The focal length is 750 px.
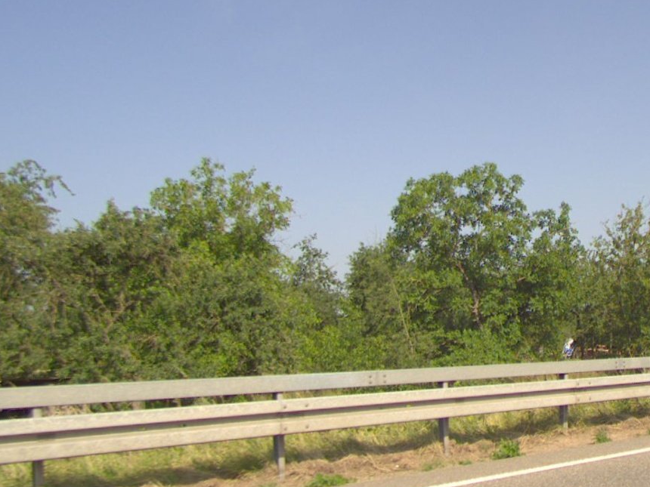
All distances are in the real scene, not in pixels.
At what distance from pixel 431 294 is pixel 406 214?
4.35 meters

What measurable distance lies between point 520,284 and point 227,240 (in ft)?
55.3

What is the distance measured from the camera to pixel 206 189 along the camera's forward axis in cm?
3429

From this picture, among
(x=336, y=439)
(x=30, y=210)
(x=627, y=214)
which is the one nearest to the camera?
(x=336, y=439)

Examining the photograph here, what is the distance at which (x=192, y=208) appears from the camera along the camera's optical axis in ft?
111

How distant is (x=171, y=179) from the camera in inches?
1367

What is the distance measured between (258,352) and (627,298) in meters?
20.9

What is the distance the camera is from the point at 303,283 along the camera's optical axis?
49.5 m

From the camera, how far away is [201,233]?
34.1 meters

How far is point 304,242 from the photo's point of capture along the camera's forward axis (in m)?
49.1

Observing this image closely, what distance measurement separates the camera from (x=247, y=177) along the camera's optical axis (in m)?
33.4

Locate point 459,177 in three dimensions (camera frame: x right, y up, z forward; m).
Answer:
(7.53, 3.56, 41.76)

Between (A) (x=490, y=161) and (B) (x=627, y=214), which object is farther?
(A) (x=490, y=161)

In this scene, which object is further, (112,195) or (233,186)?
(233,186)

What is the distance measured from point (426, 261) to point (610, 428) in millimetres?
32646

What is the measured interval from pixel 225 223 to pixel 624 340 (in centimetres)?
2243

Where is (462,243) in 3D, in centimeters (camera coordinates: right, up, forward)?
(807, 5, 4363)

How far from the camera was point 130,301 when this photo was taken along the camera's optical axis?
1069 inches

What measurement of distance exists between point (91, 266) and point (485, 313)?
2146cm

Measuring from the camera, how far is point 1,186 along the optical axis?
3099 cm

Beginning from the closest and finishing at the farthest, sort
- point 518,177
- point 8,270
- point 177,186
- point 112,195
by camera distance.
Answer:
point 8,270 → point 112,195 → point 177,186 → point 518,177

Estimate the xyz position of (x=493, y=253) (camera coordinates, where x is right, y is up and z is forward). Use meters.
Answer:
(9.58, -0.49, 41.77)

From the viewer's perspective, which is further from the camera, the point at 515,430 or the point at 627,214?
the point at 627,214
